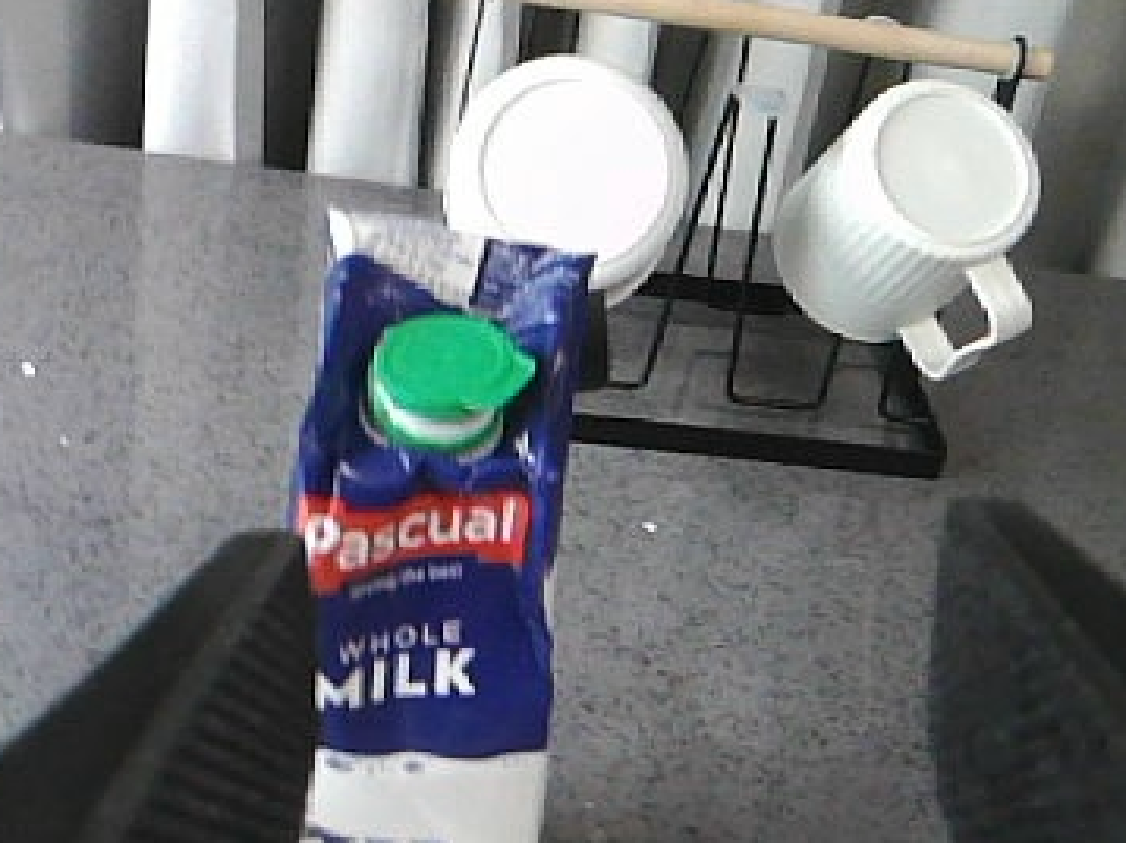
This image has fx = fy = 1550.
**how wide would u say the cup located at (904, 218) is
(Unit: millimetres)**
100 millimetres

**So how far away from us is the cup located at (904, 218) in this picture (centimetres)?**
57.6 centimetres

